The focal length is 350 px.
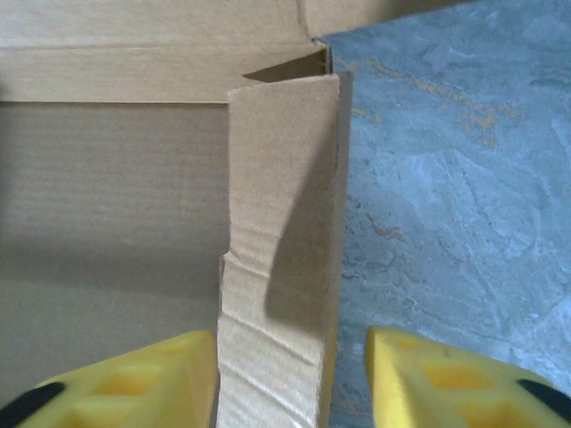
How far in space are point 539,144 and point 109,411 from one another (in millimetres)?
137

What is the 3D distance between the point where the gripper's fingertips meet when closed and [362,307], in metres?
0.043

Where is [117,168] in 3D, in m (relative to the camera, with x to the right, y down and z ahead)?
(-0.068, -0.019, 0.140)

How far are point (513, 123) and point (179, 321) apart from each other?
0.461 feet

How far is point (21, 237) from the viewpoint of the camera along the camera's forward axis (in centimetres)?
15.0

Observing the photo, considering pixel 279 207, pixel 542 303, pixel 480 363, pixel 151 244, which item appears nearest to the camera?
pixel 480 363

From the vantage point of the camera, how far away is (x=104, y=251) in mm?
144

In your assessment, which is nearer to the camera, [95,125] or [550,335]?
[550,335]

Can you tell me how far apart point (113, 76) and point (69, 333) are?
0.109 metres

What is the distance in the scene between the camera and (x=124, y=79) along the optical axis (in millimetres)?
125

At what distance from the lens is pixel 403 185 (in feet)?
0.398

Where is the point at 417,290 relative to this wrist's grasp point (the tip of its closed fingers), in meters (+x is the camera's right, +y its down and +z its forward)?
(0.045, -0.008, 0.030)

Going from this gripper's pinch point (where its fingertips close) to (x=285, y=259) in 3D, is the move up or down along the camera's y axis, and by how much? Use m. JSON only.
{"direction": "up", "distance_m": 0.023}

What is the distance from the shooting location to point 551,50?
110mm

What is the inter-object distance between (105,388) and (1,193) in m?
0.127

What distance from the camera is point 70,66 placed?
123 mm

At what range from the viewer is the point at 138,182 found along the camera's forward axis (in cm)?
13.8

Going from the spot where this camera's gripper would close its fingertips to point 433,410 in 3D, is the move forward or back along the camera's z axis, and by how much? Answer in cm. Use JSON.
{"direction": "back", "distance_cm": 3.7}

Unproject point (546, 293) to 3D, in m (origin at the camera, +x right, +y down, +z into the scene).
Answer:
(0.087, 0.027, 0.116)

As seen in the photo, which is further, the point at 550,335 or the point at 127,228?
the point at 127,228

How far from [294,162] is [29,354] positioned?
0.502 ft

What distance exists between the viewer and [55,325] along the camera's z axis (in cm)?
15.1

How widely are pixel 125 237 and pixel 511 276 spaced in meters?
0.145

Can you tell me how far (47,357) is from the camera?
153mm

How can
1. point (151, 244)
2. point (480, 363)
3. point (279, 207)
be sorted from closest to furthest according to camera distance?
point (480, 363)
point (279, 207)
point (151, 244)

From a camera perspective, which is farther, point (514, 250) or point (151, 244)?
point (151, 244)

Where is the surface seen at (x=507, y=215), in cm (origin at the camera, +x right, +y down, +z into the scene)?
(7.4, 0.0, 11.6)
